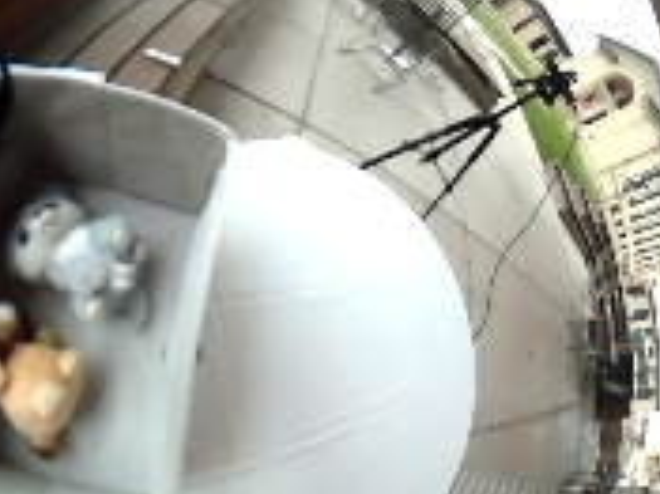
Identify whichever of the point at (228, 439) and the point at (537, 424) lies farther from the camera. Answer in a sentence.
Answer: The point at (537, 424), it's more distant.
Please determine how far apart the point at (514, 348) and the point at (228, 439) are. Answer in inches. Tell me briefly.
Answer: Roughly 81.4 inches in a straight line.
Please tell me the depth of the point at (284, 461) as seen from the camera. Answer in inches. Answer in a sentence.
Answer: Its depth is about 11.0 inches.
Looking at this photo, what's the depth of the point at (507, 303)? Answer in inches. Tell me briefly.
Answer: Roughly 69.5 inches.
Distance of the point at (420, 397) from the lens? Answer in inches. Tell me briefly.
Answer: About 14.8 inches from the camera.
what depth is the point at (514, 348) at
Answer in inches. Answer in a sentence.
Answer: That's 67.3 inches.
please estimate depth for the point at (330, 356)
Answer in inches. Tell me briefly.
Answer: Maybe 13.5 inches.
